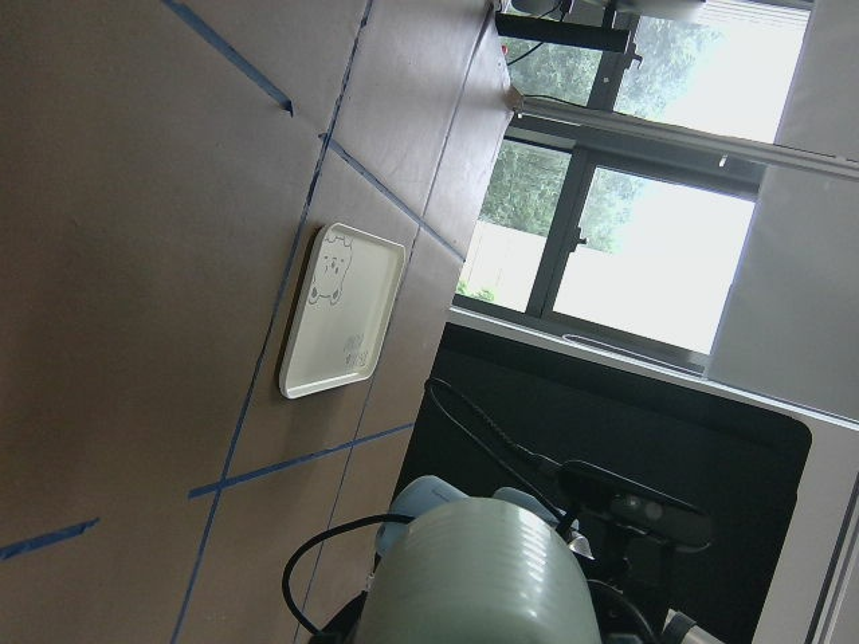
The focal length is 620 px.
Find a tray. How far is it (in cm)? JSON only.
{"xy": [353, 275], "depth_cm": 85.9}
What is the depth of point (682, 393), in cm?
209.3
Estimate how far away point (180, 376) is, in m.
0.555
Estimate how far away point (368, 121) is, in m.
0.764
